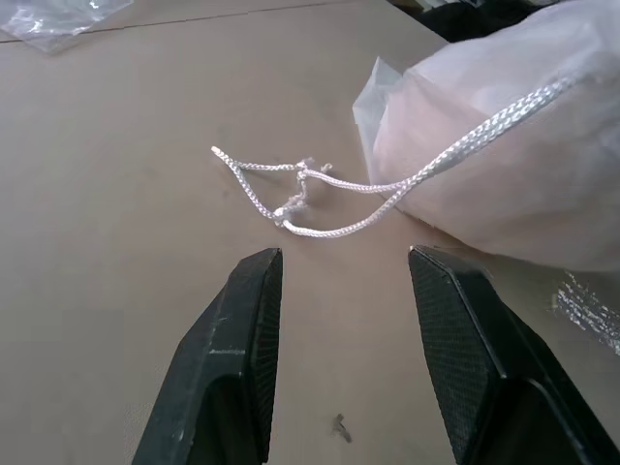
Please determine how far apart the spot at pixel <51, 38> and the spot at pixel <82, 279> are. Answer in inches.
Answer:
6.5
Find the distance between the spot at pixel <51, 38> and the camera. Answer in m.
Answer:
0.215
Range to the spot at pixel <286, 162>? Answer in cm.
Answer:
21.6
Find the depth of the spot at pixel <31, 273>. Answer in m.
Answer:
0.130
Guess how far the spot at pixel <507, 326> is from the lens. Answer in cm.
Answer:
6.4
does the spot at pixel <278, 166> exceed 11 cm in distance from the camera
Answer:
yes
